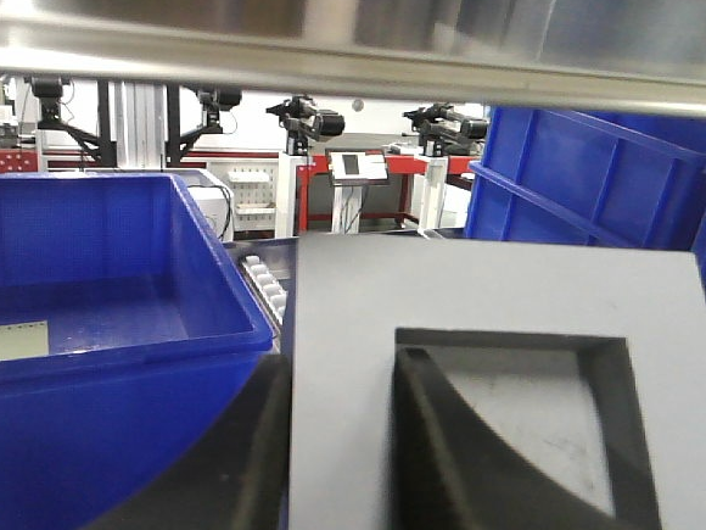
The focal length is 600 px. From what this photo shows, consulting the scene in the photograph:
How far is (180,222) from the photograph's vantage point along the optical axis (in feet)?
2.599

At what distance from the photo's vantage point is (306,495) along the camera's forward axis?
10.8 centimetres

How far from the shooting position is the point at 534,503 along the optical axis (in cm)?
6.9

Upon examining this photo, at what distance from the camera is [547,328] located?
0.135 m

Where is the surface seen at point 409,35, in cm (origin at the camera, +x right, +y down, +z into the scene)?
(2.3, -9.2, 23.7)

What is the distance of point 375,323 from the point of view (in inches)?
4.96

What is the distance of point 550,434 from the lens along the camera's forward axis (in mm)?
137

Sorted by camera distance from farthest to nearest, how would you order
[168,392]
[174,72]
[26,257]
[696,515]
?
[26,257] > [168,392] > [174,72] > [696,515]

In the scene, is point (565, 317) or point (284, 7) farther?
point (284, 7)

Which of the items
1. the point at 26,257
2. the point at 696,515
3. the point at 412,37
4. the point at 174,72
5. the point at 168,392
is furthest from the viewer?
the point at 26,257

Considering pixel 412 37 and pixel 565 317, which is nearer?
pixel 565 317

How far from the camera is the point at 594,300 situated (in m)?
0.140

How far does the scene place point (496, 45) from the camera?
264mm

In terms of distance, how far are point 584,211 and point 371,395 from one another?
80.8cm

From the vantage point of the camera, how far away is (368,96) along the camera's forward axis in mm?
220

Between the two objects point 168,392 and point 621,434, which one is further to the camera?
point 168,392

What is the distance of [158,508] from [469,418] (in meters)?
0.046

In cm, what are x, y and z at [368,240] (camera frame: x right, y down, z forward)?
(0.3, -0.5, 13.3)

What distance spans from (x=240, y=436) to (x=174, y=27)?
0.154 m

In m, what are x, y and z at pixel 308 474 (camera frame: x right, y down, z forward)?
(-0.008, 0.037, 0.109)

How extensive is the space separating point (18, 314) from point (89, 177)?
207 mm

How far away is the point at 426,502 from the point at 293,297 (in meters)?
0.052
